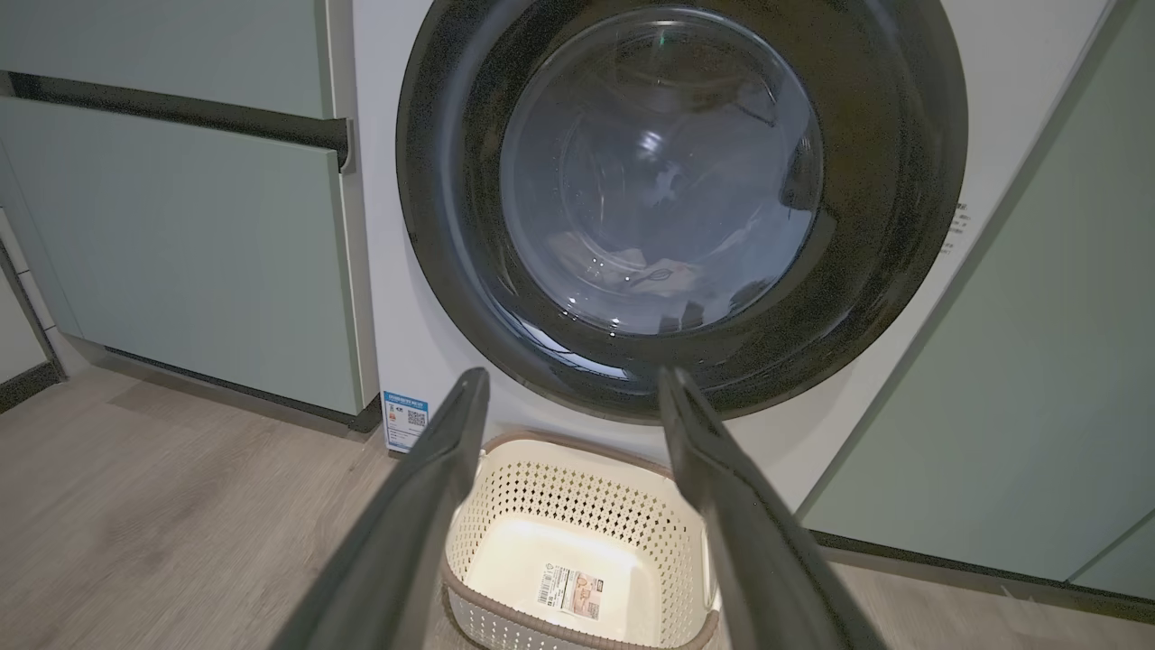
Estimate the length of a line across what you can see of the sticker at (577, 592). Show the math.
Real span ≈ 7.8 cm
Opposite edges: (541, 582), (600, 599)
Span in the image = √((600 - 541)² + (599 - 582)²) = 61 px
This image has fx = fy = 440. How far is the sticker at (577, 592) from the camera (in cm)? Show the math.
Depth = focal length · real span / span in the image = 440 · 7.8 / 61 = 56.3 cm
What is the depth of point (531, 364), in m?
0.500
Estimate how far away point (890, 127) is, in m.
0.327
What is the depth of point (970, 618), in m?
0.605
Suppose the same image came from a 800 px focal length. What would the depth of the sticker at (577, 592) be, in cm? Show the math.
Depth = focal length · real span / span in the image = 800 · 7.8 / 61 = 102.3 cm
